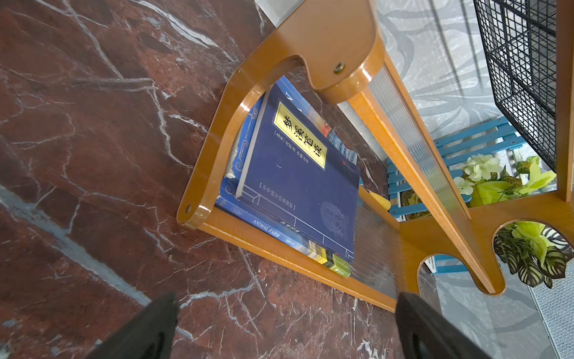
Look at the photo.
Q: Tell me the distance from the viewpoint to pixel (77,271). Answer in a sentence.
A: I'd estimate 13.6 cm.
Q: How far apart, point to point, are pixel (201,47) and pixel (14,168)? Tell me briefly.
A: About 19.9 cm apart.
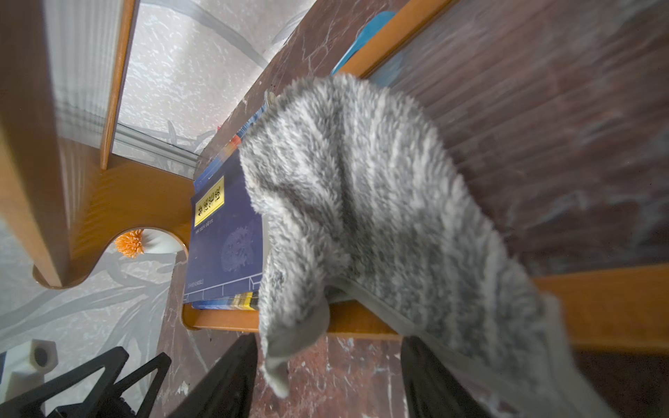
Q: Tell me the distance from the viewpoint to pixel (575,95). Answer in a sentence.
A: I'd estimate 10.1 cm.
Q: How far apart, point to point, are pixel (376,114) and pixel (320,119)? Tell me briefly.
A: About 2.6 cm apart.
